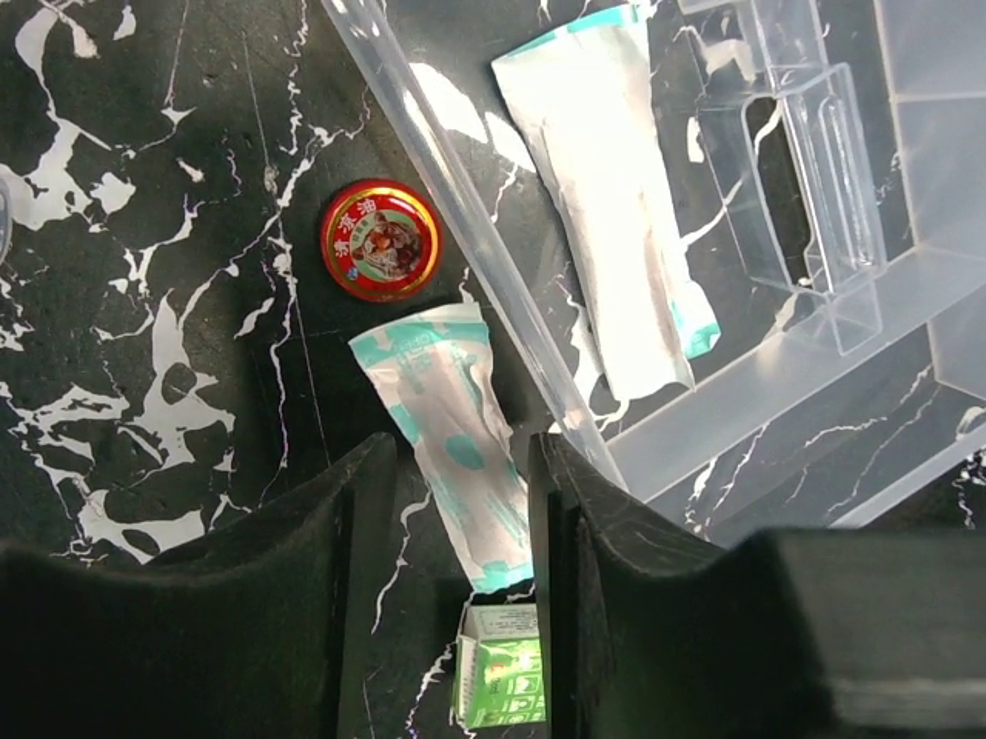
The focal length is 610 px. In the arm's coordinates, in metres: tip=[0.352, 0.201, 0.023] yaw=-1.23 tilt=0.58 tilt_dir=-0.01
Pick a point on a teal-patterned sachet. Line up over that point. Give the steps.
Teal-patterned sachet: at (449, 447)
Going straight down, the gripper lands at: (455, 431)
Error right in the image: about -0.001 m
Error up in the image: about -0.004 m
Image right, in the arm's axes = (cos(yaw), sin(yaw)) = (cos(-1.23), sin(-1.23)) = (0.334, -0.942)
Image up, in the arm's axes = (-sin(yaw), cos(yaw)) = (0.942, 0.334)
Move = error right * image right + error up * image up = -0.001 * (0.334, -0.942) + (-0.004) * (0.942, 0.334) = (-0.004, 0.000) m
Target = tip + move = (0.352, 0.201) + (-0.004, 0.000) = (0.348, 0.201) m
Distance to move = sqrt((-0.004)^2 + 0.000^2) = 0.004 m
Lined up to begin with (within 0.02 m)? 0.004 < 0.02, so yes
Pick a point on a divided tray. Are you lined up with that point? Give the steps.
Divided tray: at (909, 154)
Going straight down, the gripper lands at: (455, 431)
Error right in the image: about 0.128 m
Error up in the image: about 0.070 m
Image right, in the arm's axes = (cos(yaw), sin(yaw)) = (cos(-1.23), sin(-1.23)) = (0.334, -0.942)
Image up, in the arm's axes = (-sin(yaw), cos(yaw)) = (0.942, 0.334)
Move = error right * image right + error up * image up = 0.128 * (0.334, -0.942) + 0.070 * (0.942, 0.334) = (0.109, -0.097) m
Target = tip + move = (0.352, 0.201) + (0.109, -0.097) = (0.461, 0.104) m
Distance to move = sqrt(0.109^2 + (-0.097)^2) = 0.146 m
Lined up (within 0.02 m)? 0.146 >= 0.02, so no
